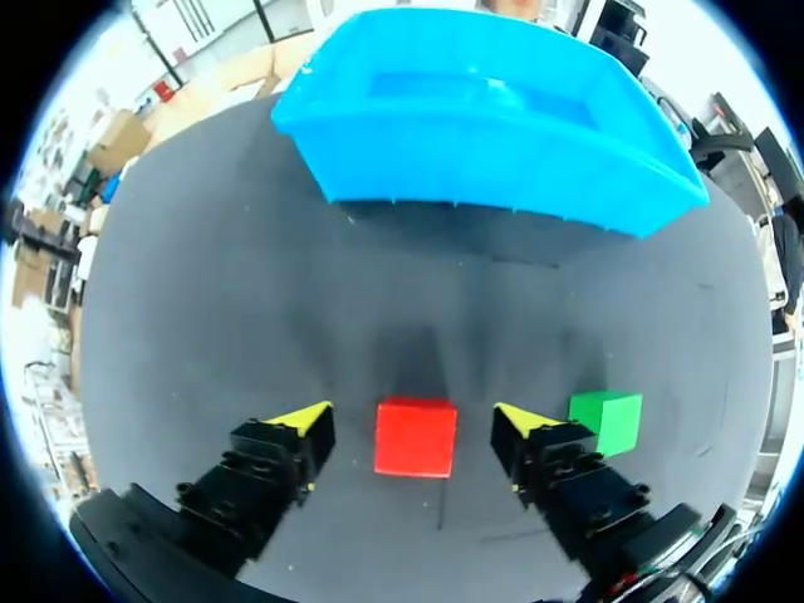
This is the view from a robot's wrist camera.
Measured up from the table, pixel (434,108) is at 2.7 in.
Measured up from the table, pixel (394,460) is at 1.1 in.
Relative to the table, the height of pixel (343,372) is 0.0 in.
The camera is 5.0 in above the table.
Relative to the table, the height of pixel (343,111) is 2.7 in.
